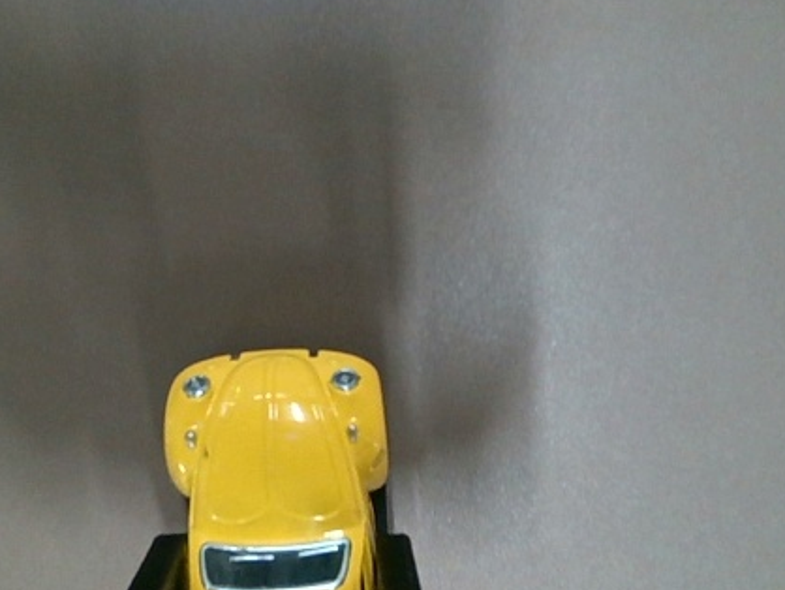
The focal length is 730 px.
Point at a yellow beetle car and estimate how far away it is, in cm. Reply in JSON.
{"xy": [275, 433], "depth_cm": 13.4}
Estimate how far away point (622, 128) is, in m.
0.152
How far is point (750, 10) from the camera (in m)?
0.147
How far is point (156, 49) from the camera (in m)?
0.154
